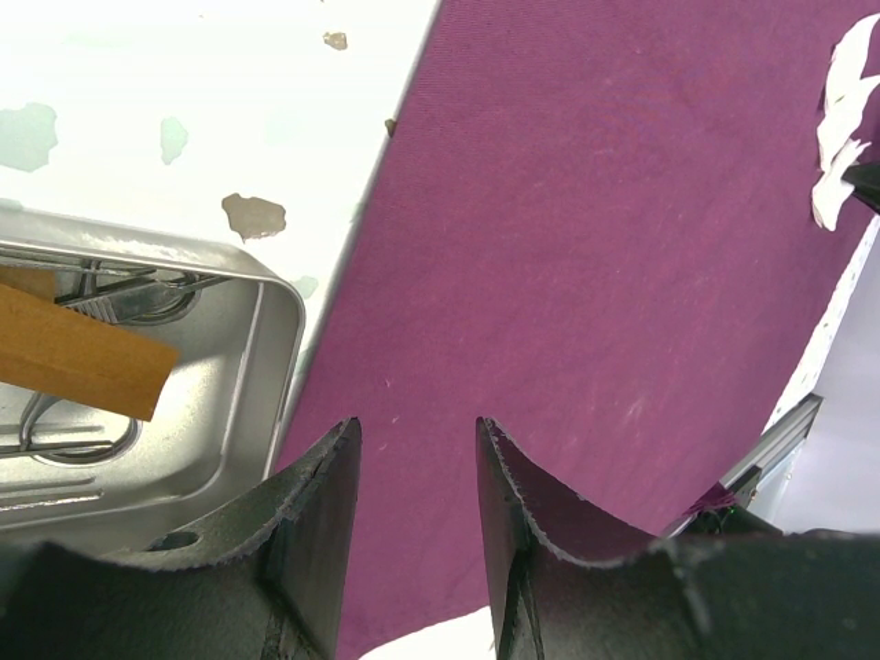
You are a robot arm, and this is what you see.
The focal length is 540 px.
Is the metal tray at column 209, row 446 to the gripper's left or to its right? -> left
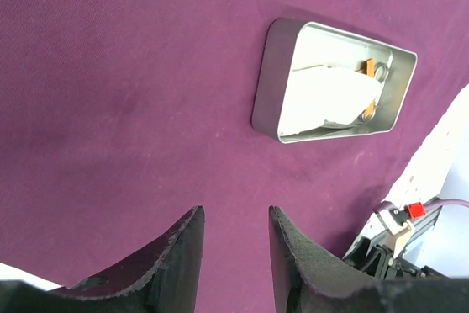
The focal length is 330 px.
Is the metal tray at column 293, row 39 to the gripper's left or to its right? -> right
